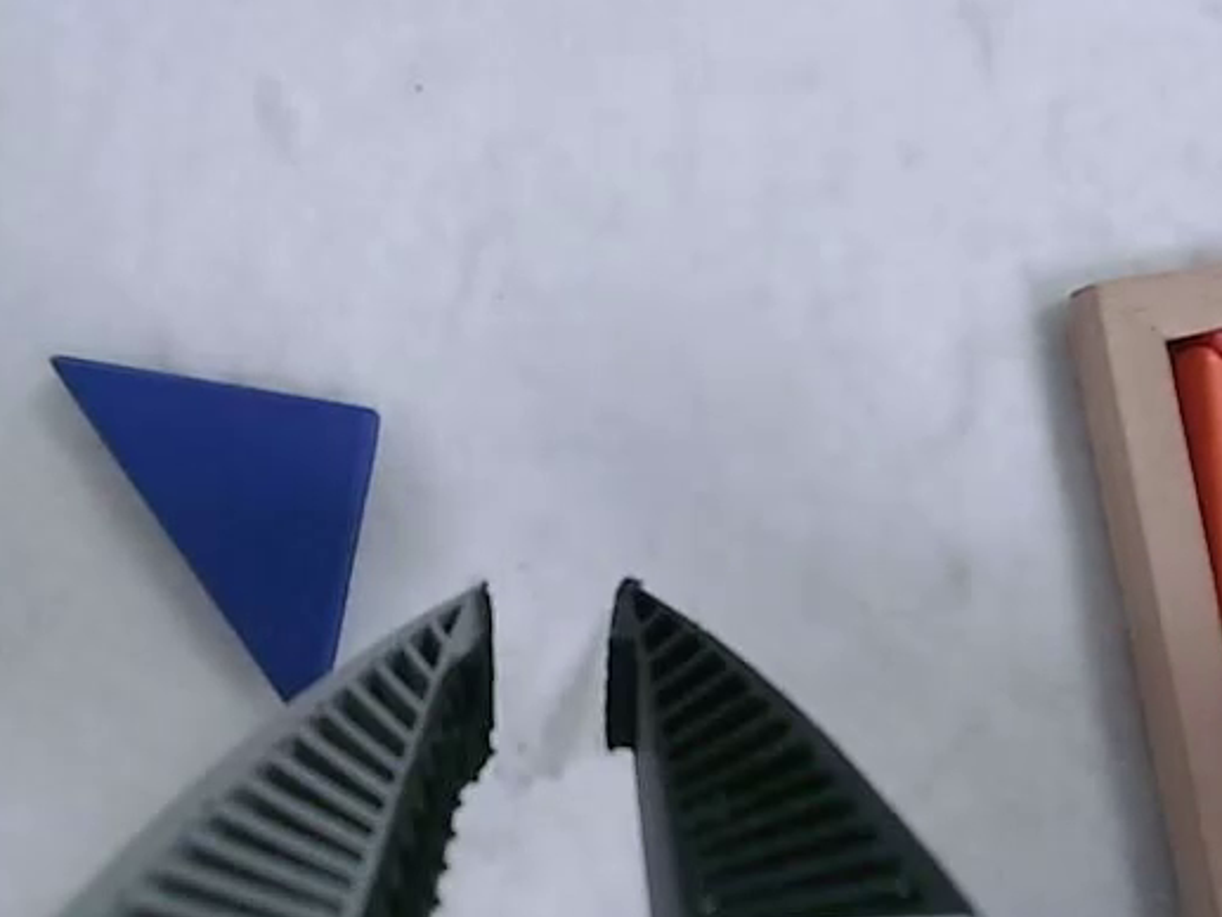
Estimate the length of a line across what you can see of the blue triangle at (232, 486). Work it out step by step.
Actual size: about 3.1 cm
Edges: (167, 532), (351, 404)
Apparent size = sqrt((351 - 167)^2 + (532 - 404)^2) = 224 px
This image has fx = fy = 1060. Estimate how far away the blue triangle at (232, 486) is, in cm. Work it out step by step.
Depth = focal length * actual size / apparent size = 1060 * 3.1 / 224 = 14.7 cm
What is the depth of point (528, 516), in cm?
15.6
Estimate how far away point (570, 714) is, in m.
0.154
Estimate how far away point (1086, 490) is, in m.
0.160
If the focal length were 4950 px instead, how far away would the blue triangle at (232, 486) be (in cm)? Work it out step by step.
Depth = focal length * actual size / apparent size = 4950 * 3.1 / 224 = 68.5 cm
